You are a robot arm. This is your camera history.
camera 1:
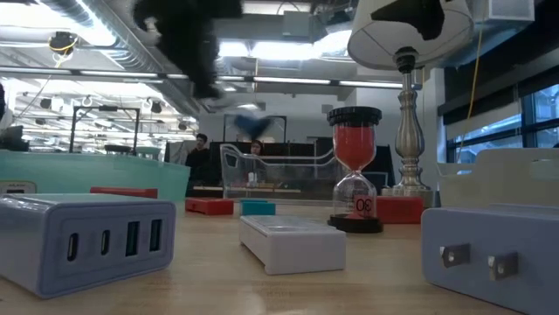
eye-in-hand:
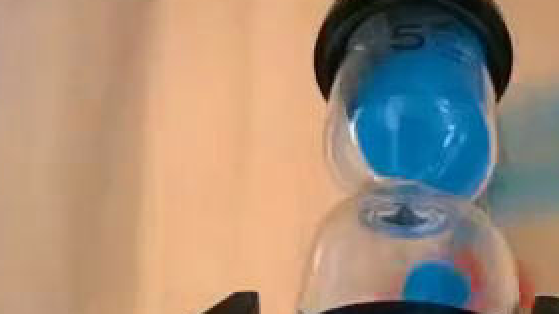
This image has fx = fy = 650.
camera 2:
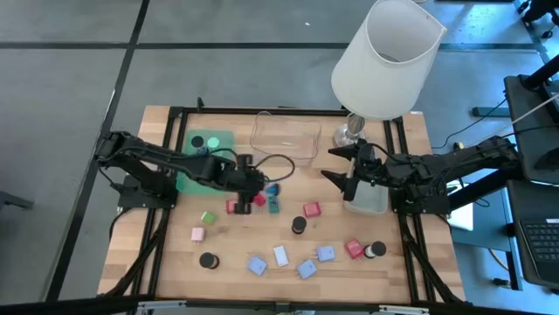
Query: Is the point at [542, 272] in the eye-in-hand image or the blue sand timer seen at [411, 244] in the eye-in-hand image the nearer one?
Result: the blue sand timer seen at [411, 244] in the eye-in-hand image
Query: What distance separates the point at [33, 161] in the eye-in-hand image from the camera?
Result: 30.7 cm
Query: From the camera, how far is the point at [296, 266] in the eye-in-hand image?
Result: 26.0 cm
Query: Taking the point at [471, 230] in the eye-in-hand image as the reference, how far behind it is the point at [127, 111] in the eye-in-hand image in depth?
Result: 20.0 cm
